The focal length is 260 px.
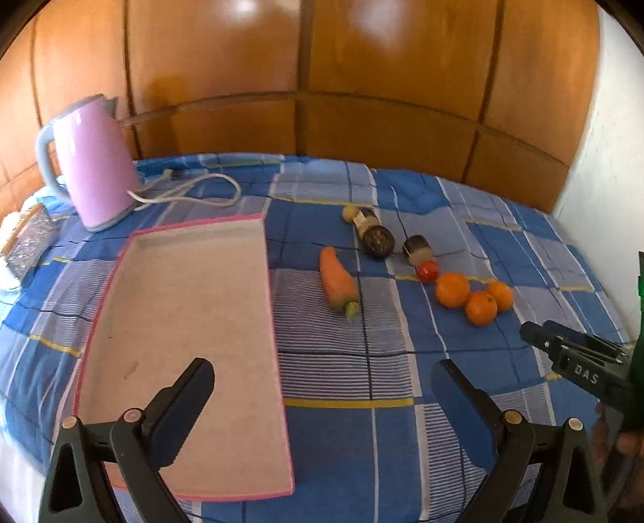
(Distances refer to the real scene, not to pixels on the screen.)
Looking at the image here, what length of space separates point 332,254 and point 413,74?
1.342 ft

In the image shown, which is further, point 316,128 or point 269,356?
point 316,128

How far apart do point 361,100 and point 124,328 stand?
53.3 centimetres

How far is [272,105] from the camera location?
44.1cm

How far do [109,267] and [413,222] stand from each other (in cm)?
47.2

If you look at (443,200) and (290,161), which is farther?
(290,161)

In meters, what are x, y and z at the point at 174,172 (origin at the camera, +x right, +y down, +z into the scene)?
(-0.328, -0.206, 0.494)

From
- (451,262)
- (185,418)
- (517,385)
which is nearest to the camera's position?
(185,418)

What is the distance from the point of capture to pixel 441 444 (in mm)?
158

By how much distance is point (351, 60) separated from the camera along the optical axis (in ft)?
1.246

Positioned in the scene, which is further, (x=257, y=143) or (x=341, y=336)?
(x=257, y=143)

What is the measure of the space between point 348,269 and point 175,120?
0.481 metres

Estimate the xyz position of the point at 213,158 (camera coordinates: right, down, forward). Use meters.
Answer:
(-0.228, -0.222, 0.487)

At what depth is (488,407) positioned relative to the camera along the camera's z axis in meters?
0.062

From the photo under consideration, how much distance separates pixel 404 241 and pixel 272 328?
21.0 cm

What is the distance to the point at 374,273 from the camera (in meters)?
0.311

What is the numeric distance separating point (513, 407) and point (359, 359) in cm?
17.4

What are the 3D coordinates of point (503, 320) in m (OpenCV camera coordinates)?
(0.226, 0.069, 0.260)

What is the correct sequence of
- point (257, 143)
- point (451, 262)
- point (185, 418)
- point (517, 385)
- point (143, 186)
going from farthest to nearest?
point (257, 143) → point (143, 186) → point (451, 262) → point (517, 385) → point (185, 418)

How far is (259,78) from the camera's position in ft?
1.310

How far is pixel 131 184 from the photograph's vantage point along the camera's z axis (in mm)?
370

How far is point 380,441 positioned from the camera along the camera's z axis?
0.536 feet

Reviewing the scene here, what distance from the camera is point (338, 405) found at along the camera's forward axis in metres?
0.186
